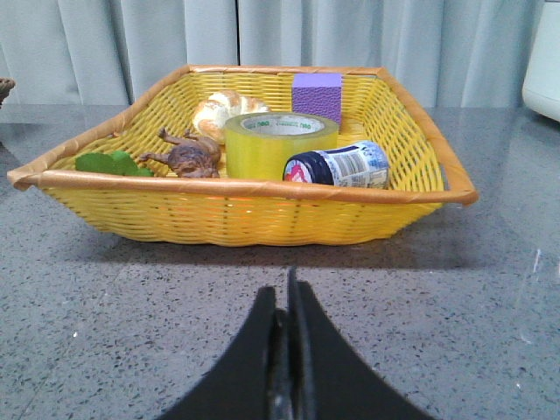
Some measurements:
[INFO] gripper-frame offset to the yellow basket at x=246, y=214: 0.024 m left, 0.035 m down, 0.157 m forward
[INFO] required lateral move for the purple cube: right
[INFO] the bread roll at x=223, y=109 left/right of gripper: left
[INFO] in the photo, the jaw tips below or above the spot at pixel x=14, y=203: below
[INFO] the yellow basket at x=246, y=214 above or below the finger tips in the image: above
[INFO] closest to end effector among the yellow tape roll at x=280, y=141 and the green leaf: the green leaf
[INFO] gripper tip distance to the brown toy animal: 0.296 m
